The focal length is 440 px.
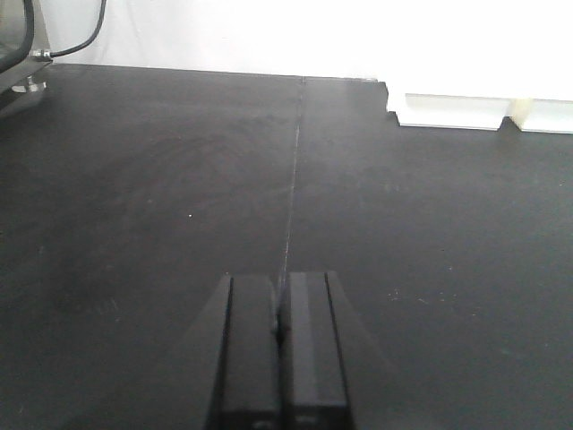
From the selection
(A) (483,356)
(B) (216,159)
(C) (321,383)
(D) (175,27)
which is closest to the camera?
(C) (321,383)

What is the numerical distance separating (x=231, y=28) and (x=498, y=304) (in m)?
0.615

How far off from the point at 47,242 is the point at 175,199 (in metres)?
0.115

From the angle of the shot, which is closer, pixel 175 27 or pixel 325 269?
pixel 325 269

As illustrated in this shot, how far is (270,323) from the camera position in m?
0.091

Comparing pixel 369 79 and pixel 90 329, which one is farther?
pixel 369 79

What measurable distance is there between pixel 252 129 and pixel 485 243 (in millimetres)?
312

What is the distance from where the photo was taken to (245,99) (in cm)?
66.7

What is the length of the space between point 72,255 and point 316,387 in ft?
1.099

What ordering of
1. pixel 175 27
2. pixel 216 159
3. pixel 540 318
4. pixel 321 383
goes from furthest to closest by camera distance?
pixel 175 27
pixel 216 159
pixel 540 318
pixel 321 383

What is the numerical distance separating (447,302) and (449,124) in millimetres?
333

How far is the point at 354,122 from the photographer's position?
60.7 cm

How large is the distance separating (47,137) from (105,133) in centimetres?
6.7

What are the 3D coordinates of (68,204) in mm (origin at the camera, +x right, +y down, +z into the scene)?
(-198, 9, 420)

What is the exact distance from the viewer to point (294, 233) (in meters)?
0.390

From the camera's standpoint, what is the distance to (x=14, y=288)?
1.076ft

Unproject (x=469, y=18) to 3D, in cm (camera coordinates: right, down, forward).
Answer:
(30.7, -28.3, 71.4)

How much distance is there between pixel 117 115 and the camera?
0.606 m

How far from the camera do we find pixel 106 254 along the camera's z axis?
1.183ft

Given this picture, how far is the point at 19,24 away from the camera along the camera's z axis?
637mm

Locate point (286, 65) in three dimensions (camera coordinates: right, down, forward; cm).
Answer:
(1.7, -22.9, 78.4)

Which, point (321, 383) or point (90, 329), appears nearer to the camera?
point (321, 383)

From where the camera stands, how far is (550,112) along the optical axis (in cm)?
56.6
